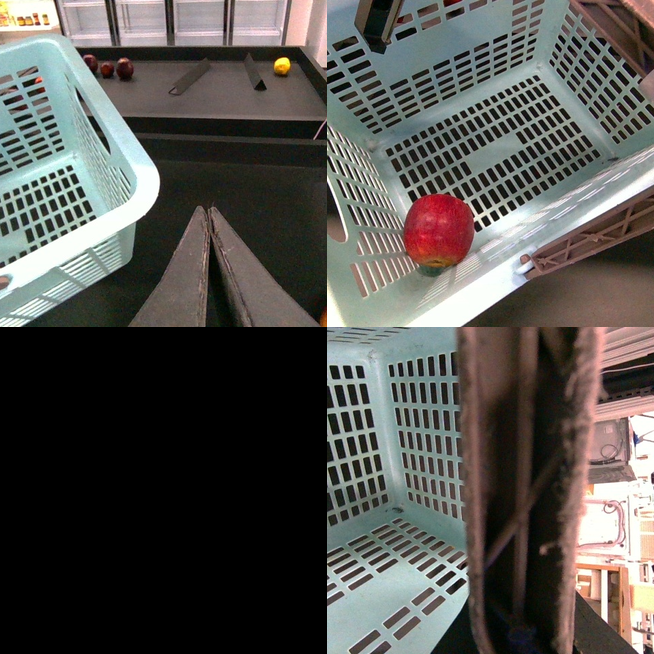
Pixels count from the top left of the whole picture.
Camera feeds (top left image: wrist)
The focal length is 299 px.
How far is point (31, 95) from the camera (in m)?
0.414
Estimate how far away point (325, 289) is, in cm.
47.6
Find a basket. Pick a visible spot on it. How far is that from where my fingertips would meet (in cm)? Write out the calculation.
Where the fingertips would meet: at (205, 217), depth ~ 10.0 cm
Basket: at (55, 155), depth ~ 46.7 cm
Forward = object depth - fingertip depth = 46.7 - 10.0 = 36.7 cm
Right of the fingertips ~ -20.6 cm
Down from the fingertips ~ -1.5 cm
Total distance = sqrt(forward**2 + right**2 + down**2) = sqrt(36.7**2 + (-20.6)**2 + (-1.5)**2) = 42.1 cm
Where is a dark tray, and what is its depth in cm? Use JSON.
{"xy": [279, 185], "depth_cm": 69.6}
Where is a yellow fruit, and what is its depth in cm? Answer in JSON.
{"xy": [283, 66], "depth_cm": 125.2}
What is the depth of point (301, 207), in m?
0.636
